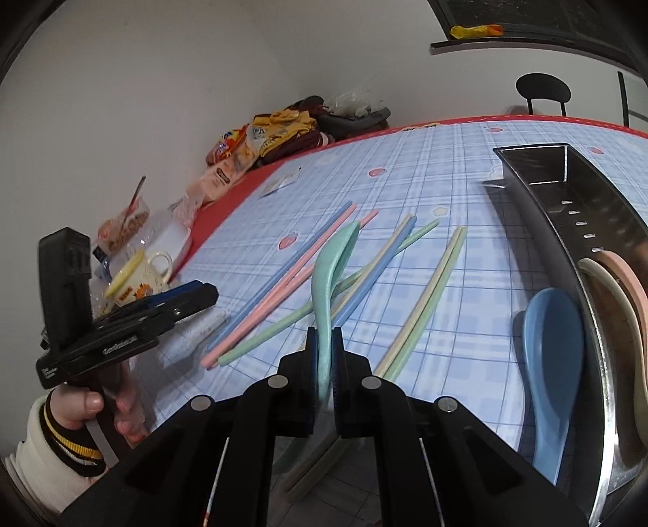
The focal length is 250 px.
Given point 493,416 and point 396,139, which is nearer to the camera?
point 493,416

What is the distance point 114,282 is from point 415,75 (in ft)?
4.160

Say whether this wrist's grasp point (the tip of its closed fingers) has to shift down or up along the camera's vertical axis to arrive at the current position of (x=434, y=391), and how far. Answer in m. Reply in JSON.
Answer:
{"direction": "down", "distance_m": 0.028}

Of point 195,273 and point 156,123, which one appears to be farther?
point 156,123

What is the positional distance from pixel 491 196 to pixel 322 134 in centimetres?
76.5

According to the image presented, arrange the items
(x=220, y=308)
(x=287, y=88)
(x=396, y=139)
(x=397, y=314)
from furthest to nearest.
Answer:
(x=287, y=88) > (x=396, y=139) > (x=220, y=308) > (x=397, y=314)

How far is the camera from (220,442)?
0.203 ft

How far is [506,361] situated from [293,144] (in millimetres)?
816

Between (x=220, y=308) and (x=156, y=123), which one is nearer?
(x=220, y=308)

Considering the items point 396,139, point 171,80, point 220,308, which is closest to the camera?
point 220,308

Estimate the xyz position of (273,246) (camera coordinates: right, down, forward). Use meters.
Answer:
(-0.059, -0.028, 0.297)

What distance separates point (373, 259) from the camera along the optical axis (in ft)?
0.655

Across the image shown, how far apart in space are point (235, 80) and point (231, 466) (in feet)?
3.929

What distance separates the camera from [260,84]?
90.5 centimetres

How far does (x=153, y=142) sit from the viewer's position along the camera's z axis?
1.923 feet

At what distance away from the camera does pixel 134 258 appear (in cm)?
31.6

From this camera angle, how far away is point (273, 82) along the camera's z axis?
37.99 inches

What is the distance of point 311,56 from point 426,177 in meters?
1.164

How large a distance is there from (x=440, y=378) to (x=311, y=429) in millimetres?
82

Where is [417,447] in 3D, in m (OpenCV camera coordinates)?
(0.024, 0.045, 0.048)

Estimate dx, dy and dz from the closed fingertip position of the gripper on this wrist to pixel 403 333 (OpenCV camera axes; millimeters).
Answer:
(48, 2, 13)

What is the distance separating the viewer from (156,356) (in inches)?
9.82

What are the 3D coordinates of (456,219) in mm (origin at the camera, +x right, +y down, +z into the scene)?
(117, -44, 193)

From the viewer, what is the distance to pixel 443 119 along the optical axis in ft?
2.976

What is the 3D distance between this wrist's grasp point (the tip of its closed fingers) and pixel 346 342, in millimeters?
36

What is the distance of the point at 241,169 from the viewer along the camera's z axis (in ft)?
2.412

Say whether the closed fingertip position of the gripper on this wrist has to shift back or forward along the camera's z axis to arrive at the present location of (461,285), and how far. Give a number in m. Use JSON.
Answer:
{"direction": "forward", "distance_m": 0.019}
